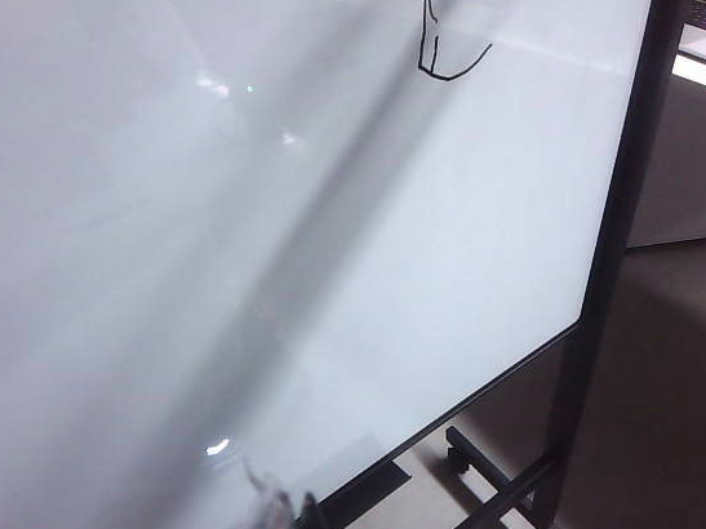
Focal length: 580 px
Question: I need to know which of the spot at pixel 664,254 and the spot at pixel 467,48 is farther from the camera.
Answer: the spot at pixel 664,254

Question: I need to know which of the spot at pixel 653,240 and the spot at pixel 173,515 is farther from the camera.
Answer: the spot at pixel 653,240

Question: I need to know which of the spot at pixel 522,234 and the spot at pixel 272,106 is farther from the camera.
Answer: the spot at pixel 522,234

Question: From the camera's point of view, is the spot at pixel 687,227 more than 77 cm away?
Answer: yes

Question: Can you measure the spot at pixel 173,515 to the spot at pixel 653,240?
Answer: 176.1 cm

